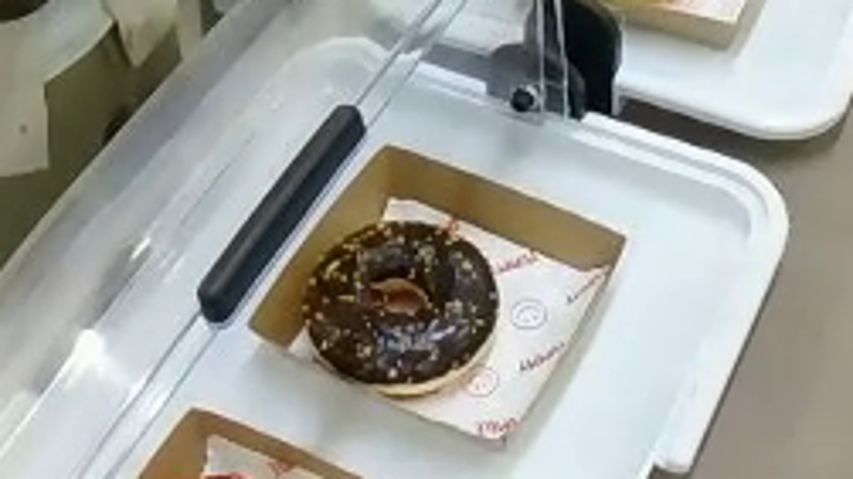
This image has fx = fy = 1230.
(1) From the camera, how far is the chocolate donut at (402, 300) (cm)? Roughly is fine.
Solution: 58
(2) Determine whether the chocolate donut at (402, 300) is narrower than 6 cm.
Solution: no
